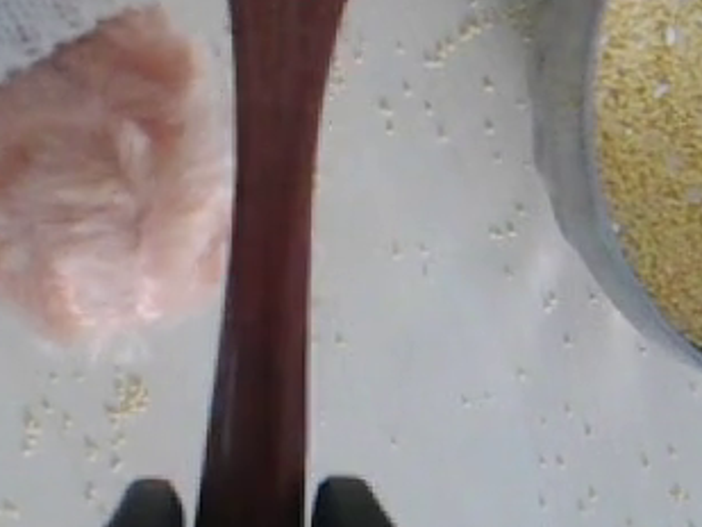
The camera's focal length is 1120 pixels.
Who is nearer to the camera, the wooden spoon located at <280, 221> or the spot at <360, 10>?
The wooden spoon located at <280, 221> sits closer.
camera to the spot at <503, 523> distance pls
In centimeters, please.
It's roughly 30.9 cm from the lens.
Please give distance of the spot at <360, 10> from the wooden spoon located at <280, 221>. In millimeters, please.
~176 mm
